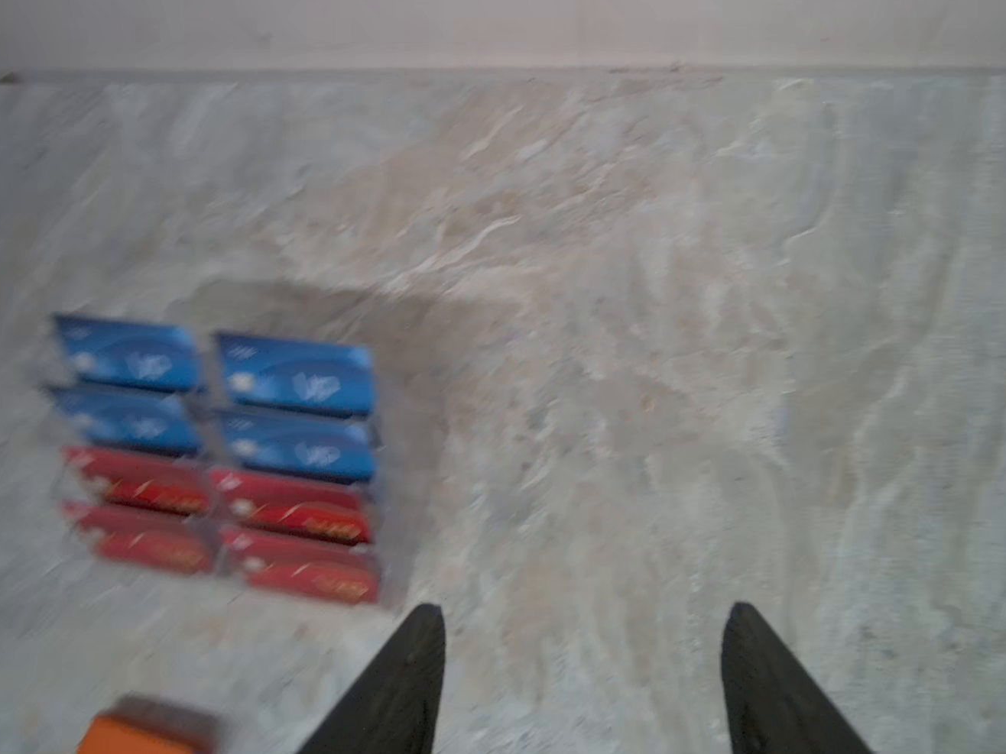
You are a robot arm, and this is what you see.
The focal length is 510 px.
Which direction in the image, down or up, should the blue card at (276, 373) be moved toward the racked red card at (276, 503)?
Answer: down
The red credit card at (128, 535) remains still. In the picture, must the blue card at (276, 373) travel down or up to get to it?
Answer: down
width of the blue card at (276, 373) more than 2 cm? (Y/N)
Answer: Y
